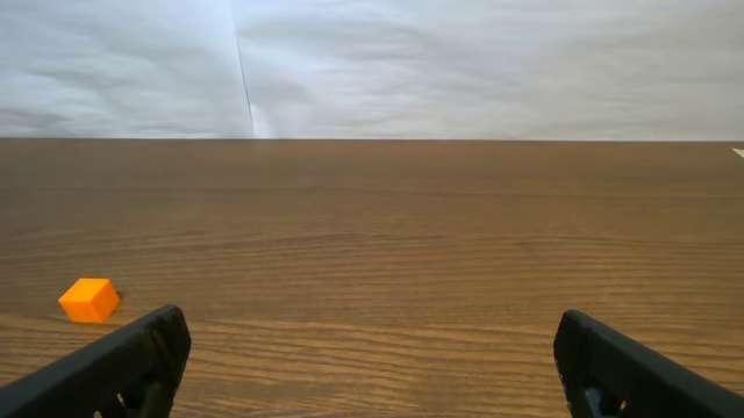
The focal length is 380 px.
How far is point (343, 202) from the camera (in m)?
0.475
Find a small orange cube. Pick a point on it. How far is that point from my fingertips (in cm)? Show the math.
Where the fingertips would meet: at (371, 329), depth ≈ 9.9 cm
Small orange cube: at (88, 301), depth ≈ 30.6 cm
Ahead = object depth - fingertip depth = 30.6 - 9.9 = 20.7 cm
Right of the fingertips ≈ -22.8 cm
Down from the fingertips ≈ 4.1 cm
Straight-line distance = sqrt(ahead^2 + right^2 + down^2) = sqrt(20.7^2 + (-22.8)^2 + 4.1^2) = 31.1 cm
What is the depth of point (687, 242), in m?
0.400
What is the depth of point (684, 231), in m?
0.413
